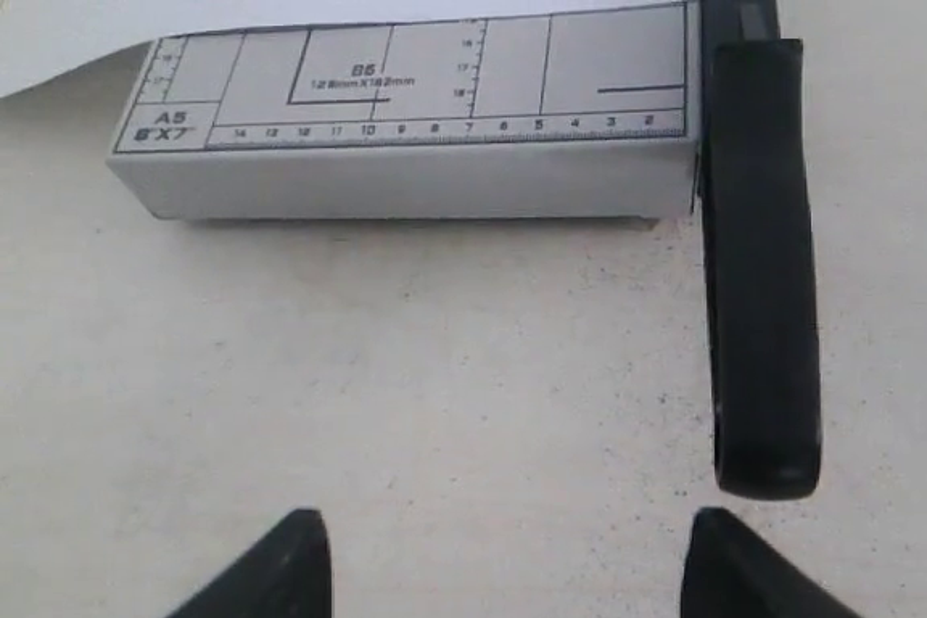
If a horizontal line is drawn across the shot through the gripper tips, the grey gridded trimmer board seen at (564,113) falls above it.
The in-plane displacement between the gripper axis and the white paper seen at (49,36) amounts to 161 millimetres to the left and 78 millimetres up.
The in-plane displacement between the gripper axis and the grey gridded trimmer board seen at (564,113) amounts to 17 millimetres to the right and 57 millimetres up.
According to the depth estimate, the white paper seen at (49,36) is 283 millimetres from the camera.
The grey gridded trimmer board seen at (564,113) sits 223 millimetres from the camera.
